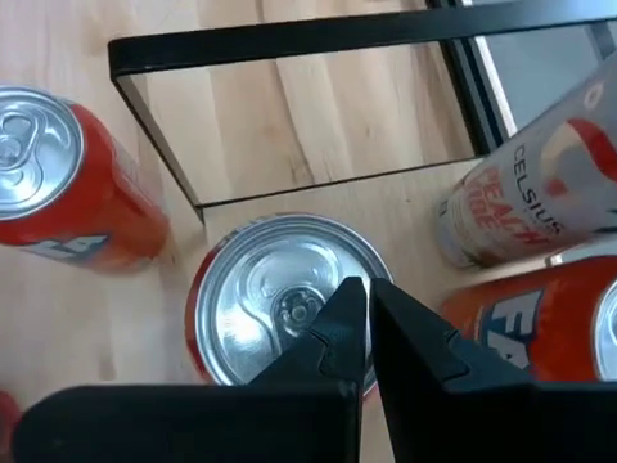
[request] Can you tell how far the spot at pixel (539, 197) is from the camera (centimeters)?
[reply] 14.6 cm
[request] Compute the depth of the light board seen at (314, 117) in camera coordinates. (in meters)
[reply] 0.309 m
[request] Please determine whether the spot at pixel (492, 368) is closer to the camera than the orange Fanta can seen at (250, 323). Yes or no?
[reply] Yes
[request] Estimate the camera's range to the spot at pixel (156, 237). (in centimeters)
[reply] 25.5 cm
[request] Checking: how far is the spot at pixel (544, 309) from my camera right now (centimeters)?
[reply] 13.5 cm
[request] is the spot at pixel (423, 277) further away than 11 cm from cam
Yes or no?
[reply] Yes
